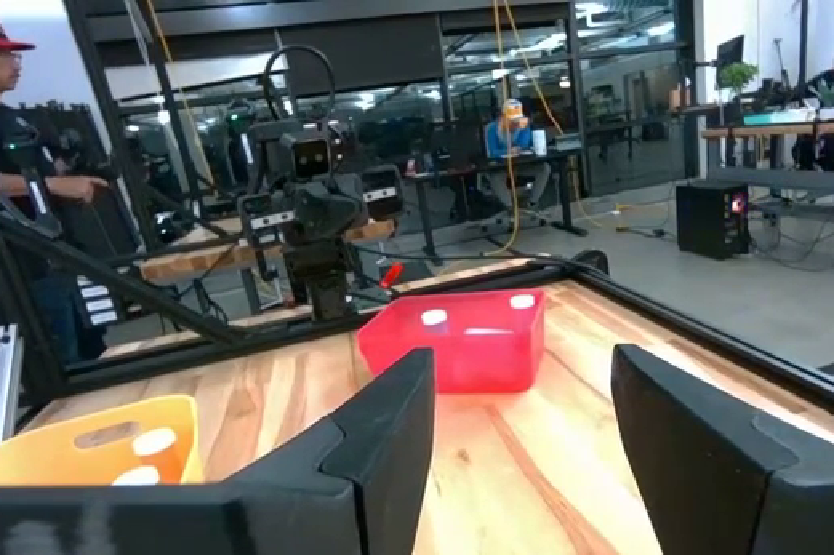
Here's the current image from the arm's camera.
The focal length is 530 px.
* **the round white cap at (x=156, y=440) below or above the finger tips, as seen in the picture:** below
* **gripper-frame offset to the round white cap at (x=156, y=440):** left by 260 mm, then down by 192 mm, then forward by 228 mm
